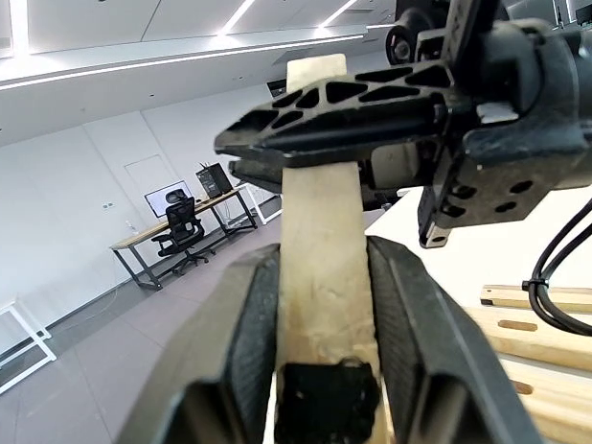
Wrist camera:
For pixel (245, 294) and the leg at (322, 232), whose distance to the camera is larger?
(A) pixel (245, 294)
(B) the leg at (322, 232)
B
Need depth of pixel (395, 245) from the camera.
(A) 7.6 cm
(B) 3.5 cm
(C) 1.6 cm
A
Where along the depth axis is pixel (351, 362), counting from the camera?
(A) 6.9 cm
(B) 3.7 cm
A
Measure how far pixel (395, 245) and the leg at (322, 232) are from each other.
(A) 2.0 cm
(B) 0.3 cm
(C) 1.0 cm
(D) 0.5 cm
A
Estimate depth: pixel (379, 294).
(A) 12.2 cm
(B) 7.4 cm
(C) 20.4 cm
B
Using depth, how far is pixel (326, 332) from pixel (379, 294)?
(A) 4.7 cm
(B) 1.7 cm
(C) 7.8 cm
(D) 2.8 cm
B
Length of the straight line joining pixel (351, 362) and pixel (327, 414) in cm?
1.3 cm
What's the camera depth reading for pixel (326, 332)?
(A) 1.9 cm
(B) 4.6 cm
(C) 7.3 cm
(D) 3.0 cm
C
